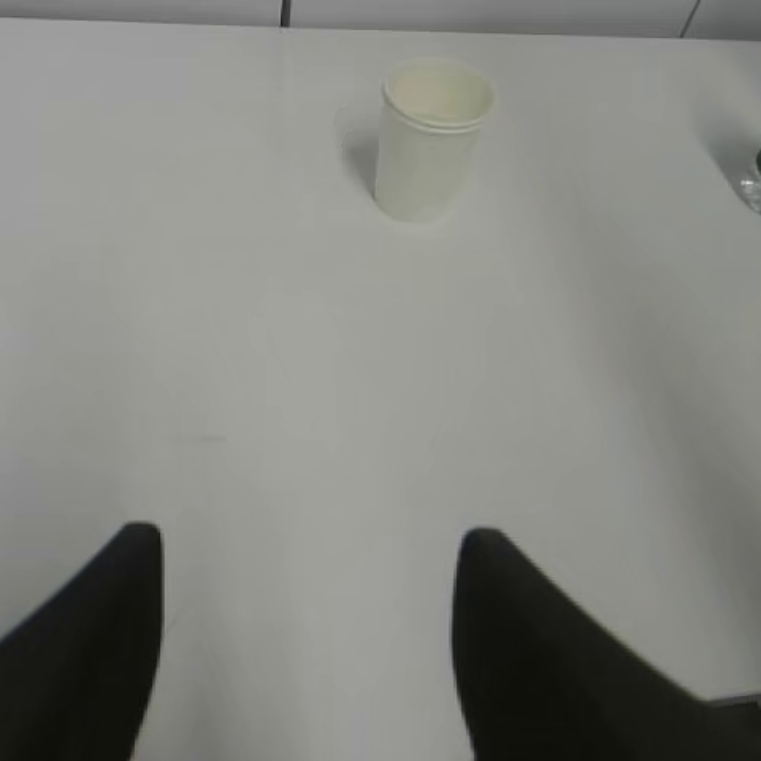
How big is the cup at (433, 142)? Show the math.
Actual size ≈ 10.2 cm
Endpoints: (427, 221), (440, 60)
Size in the image = √((440 − 427)² + (221 − 60)²) = 162 px
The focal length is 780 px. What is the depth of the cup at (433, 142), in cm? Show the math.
Depth = focal length × actual size ÷ size in the image = 780 × 10.2 ÷ 162 = 49.1 cm
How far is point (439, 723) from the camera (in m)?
0.331
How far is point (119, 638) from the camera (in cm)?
9.4
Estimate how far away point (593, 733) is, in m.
0.071
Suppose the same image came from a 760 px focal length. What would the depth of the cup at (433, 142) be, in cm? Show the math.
Depth = focal length × actual size ÷ size in the image = 760 × 10.2 ÷ 162 = 47.9 cm
